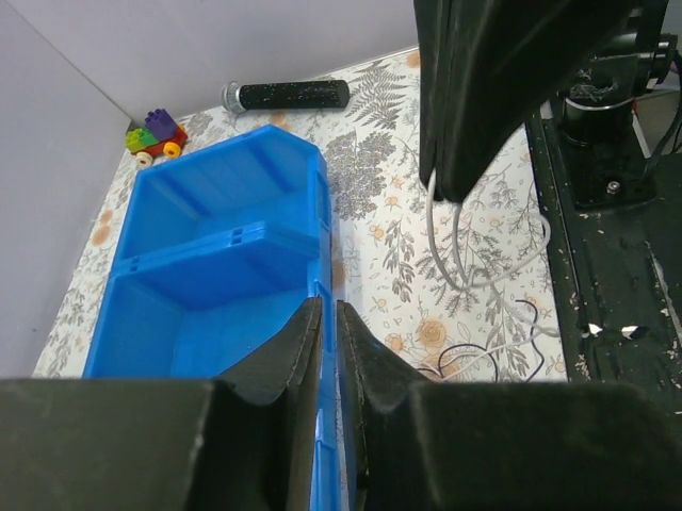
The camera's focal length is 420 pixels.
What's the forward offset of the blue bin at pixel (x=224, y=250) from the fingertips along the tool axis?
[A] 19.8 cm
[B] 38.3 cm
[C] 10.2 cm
A
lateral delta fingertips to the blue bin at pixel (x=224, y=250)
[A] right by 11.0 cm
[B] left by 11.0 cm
B
